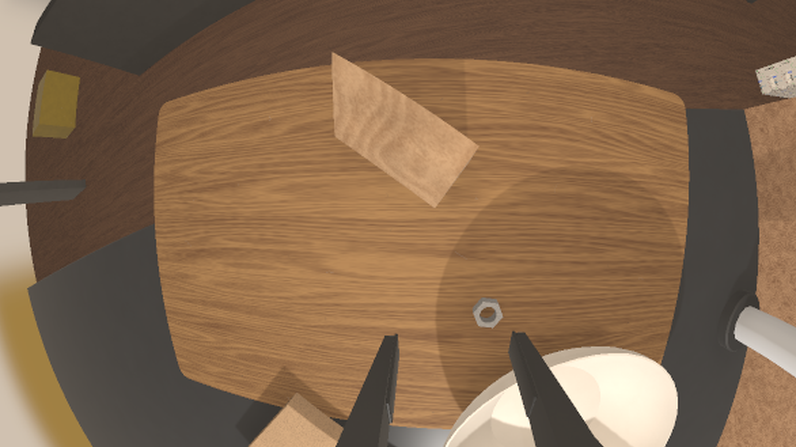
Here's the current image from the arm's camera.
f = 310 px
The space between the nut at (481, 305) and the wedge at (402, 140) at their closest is 10 cm.
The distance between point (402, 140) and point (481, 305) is 17 cm.
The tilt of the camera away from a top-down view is 10 deg.
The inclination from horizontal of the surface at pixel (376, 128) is 62 deg.
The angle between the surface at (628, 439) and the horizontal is 54 deg.
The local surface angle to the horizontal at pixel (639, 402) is 52 deg.
